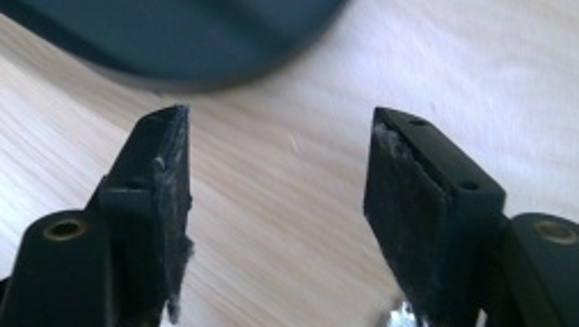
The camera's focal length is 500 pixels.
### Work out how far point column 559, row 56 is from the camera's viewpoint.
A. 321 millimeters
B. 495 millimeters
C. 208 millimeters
C. 208 millimeters

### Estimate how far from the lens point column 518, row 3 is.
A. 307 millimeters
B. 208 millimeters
B. 208 millimeters

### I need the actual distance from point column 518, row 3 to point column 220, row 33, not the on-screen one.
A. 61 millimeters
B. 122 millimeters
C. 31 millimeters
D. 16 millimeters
B. 122 millimeters

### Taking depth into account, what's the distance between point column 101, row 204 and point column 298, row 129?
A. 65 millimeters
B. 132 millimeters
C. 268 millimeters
B. 132 millimeters

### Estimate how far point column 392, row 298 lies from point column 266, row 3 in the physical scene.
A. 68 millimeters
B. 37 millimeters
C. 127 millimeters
C. 127 millimeters

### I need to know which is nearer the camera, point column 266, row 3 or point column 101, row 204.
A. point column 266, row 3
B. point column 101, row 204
B. point column 101, row 204

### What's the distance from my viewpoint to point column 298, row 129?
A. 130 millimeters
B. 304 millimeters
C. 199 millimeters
C. 199 millimeters

